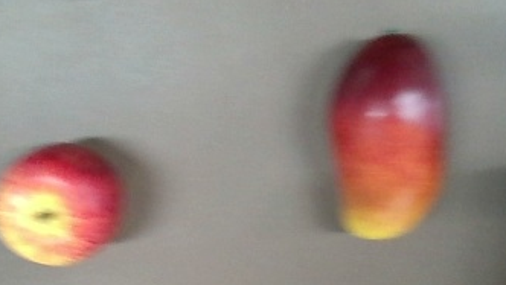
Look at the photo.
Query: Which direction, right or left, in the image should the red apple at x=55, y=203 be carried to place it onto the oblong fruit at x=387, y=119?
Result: Right.
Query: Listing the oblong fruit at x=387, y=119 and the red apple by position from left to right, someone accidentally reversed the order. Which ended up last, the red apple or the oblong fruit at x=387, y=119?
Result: The red apple.
